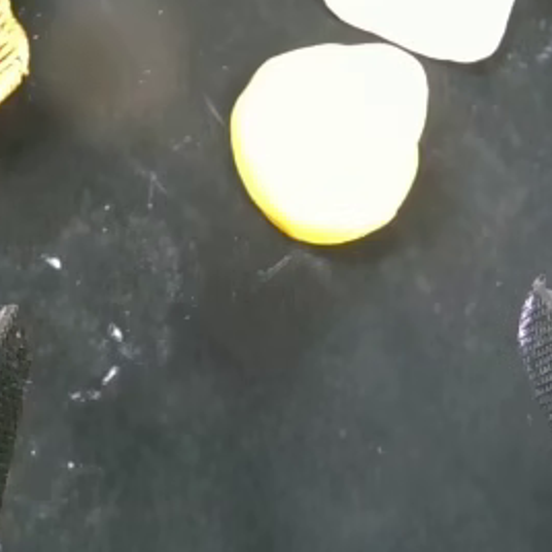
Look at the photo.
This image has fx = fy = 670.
The width across the yellow pear-shaped fruit @ (326,124) works out to 68 mm.
Looking through the camera, the yellow pear-shaped fruit @ (326,124) is about 240 mm away.
